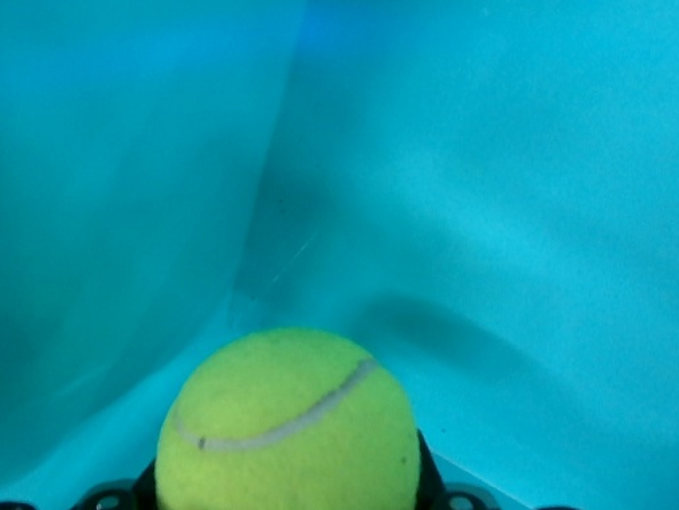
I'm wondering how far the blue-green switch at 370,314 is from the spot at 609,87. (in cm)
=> Blue-green switch not found
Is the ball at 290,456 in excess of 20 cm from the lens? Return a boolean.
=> False
